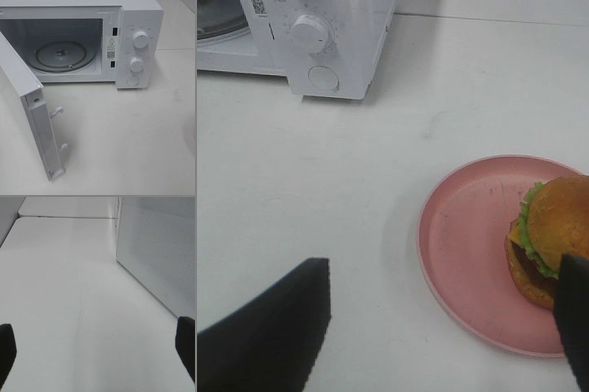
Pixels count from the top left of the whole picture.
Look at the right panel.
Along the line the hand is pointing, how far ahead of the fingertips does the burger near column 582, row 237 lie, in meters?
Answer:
0.166 metres
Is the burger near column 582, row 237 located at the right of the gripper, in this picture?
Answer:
yes
